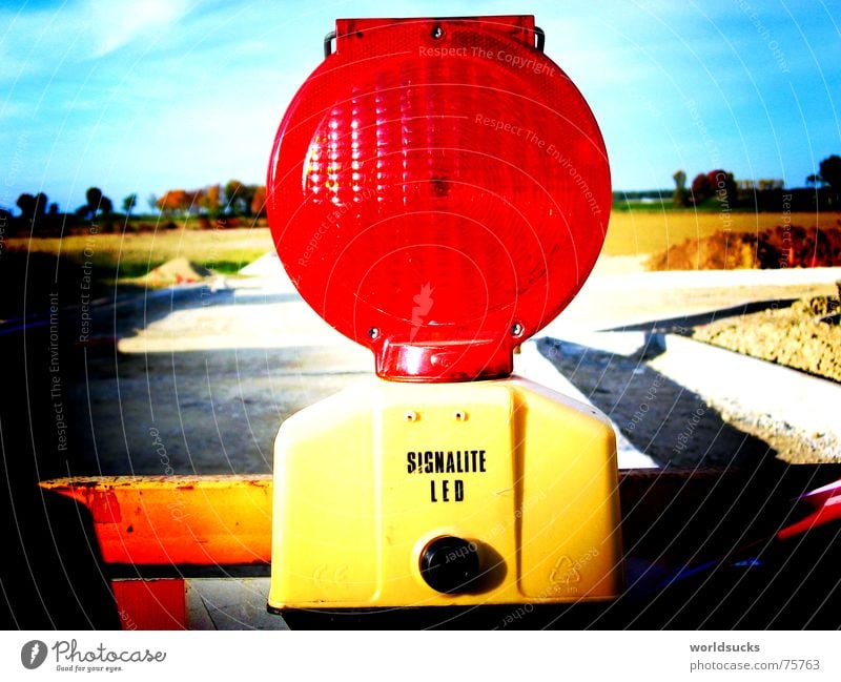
Query: Can u tell how long the warning lamp is
a: 324mm b: 521mm
Result: a
Query: Before I do anything, I need to know how wide the red lamp lens is.
a: 121mm b: 183mm
Result: b
Query: More than 64mm wide: is that true of the black push button?
a: No b: Yes
Result: a
